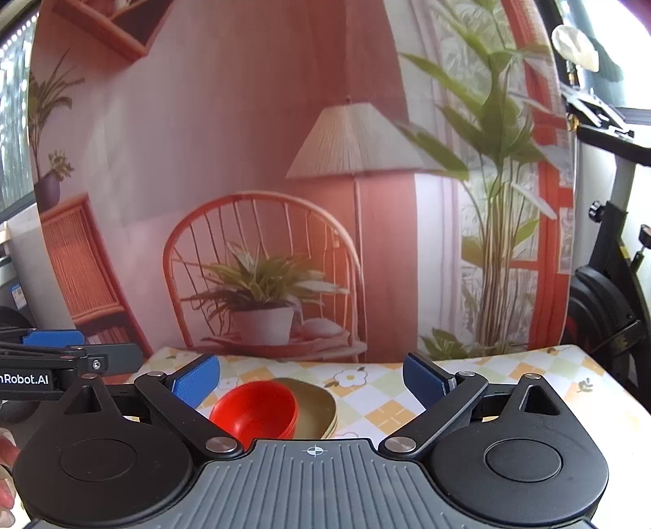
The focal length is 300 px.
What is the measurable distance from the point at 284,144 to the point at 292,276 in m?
0.255

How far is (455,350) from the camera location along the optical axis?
0.621 m

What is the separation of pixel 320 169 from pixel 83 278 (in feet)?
2.036

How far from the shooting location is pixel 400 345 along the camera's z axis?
2.113 ft

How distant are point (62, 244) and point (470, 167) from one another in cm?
92.1

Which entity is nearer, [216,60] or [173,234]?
[216,60]

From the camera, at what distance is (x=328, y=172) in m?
0.502

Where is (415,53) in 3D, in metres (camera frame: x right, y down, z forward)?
(0.185, -0.412, 0.404)

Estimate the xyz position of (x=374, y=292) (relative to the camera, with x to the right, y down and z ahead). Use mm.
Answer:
(125, 16, 606)

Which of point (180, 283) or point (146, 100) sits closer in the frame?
point (146, 100)

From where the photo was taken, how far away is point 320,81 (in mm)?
435

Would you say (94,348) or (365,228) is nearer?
(94,348)

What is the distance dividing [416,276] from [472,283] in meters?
0.127

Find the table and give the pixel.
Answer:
(509, 378)

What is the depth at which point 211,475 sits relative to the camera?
4.7cm

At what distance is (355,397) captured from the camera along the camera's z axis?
0.457 m

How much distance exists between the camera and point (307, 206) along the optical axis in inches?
20.96

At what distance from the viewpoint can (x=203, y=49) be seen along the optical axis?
0.407 m
